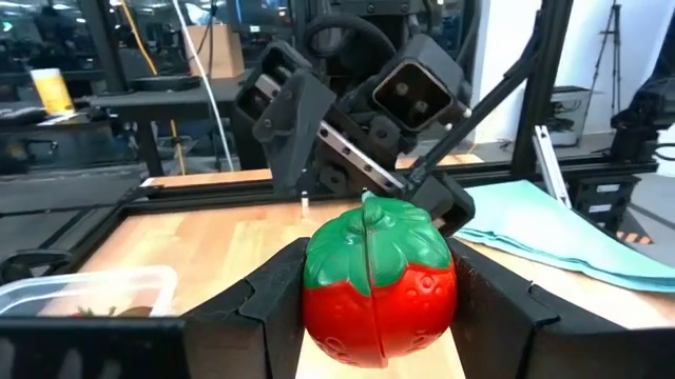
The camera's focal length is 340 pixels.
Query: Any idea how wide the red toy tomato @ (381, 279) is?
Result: 4.1 centimetres.
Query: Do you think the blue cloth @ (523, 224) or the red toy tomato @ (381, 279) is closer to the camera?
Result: The red toy tomato.
